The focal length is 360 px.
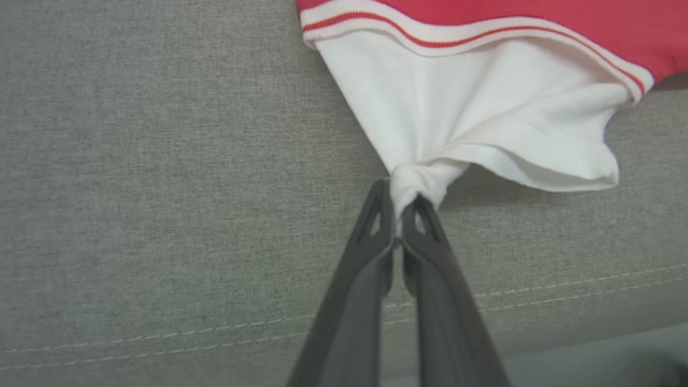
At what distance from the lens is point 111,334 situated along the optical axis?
0.136 metres

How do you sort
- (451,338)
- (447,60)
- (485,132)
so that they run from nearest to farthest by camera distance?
(451,338) < (485,132) < (447,60)

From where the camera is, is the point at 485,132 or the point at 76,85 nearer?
the point at 485,132

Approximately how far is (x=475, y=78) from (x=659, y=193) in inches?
3.98

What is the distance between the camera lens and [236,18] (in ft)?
0.523

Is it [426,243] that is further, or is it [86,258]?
[86,258]

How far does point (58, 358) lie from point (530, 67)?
20.7cm

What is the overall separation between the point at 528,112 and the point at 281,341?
12.5 cm

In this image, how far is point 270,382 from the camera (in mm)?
137

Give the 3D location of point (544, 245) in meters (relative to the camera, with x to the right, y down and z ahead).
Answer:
(0.085, 0.022, 0.143)

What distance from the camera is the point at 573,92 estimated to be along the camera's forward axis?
0.129 metres

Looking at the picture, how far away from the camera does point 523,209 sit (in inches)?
5.64

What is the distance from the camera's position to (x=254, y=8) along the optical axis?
160 mm

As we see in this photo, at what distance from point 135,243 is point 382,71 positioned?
0.372ft

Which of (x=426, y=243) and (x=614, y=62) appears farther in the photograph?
(x=614, y=62)

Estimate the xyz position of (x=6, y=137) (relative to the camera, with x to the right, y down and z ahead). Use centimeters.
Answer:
(-13.4, -2.3, 14.9)

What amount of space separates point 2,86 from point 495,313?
224mm

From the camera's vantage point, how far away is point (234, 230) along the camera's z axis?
142 millimetres

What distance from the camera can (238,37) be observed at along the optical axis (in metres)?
0.157

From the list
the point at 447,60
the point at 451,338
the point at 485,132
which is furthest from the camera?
the point at 447,60

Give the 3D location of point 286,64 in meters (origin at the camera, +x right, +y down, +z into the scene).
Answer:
(-0.025, -0.057, 0.155)

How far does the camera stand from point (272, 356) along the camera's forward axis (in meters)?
0.137

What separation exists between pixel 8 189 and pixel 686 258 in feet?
0.936
